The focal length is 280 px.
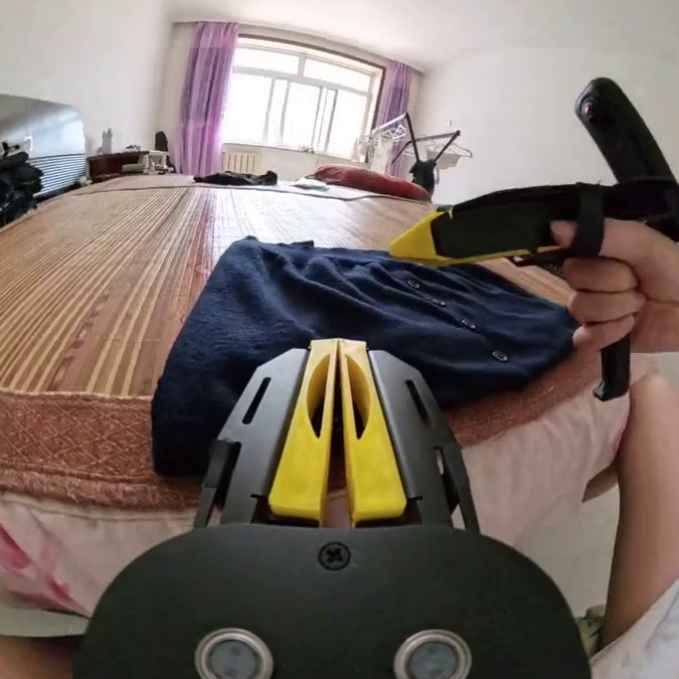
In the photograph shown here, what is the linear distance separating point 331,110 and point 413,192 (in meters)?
4.43

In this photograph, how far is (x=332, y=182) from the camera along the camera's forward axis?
6.429ft

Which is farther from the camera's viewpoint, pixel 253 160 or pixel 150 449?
pixel 253 160

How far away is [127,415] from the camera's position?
16.0cm

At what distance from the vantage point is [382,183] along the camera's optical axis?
201.4 cm

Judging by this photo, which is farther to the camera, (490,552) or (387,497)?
(387,497)

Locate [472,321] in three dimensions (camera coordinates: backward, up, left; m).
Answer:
(-0.351, 0.025, -0.178)

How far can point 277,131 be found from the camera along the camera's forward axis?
4.74 meters

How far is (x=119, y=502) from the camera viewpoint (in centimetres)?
11.3

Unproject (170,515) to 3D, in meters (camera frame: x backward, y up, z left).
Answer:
(-0.121, -0.098, 0.094)

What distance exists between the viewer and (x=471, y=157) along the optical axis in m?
3.86

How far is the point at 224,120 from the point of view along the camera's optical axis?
4031mm

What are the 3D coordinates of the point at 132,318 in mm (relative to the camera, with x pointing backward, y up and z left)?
(-256, 24, 225)

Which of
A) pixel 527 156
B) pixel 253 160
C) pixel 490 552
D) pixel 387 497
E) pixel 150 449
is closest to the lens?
pixel 490 552

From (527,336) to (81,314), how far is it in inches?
22.55

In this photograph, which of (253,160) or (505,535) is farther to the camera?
(253,160)

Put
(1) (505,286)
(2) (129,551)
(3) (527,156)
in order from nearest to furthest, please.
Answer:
(2) (129,551) < (1) (505,286) < (3) (527,156)

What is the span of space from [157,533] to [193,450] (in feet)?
0.18

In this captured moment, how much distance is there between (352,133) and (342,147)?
1.281 ft

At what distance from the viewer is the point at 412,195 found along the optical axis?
84.92 inches

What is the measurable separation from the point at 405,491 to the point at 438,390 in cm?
17.6

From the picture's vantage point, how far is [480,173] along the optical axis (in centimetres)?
380.1
